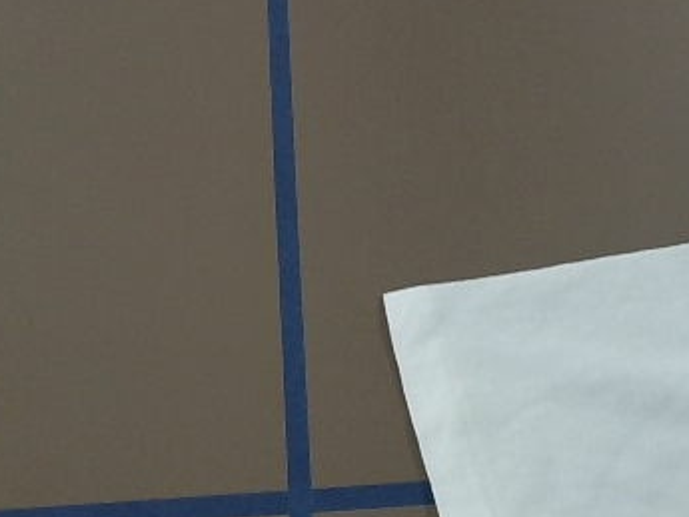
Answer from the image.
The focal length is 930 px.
How far does point (30,312) lie from the point of view of this shot? Report lengths in cm. Leave out the unit.
42.9
What's the spatial distance between point (124,334) and point (320,466)? Report lengths in cm. Leave out the unit.
10.7
Guess how far point (658,202) is from the lens. Report lengths in cm. Leave out the unit.
43.4
In this picture, how far from the camera is point (124,334)? Report lengths in cm. Leave out the unit.
42.5
How far back from the lens is point (320,466)? Report lengths in cm. Leave out the unit.
40.5
How much is the distance from point (614,396) to point (320,348)? Report lengths in cm. Leave out the unit.
13.3
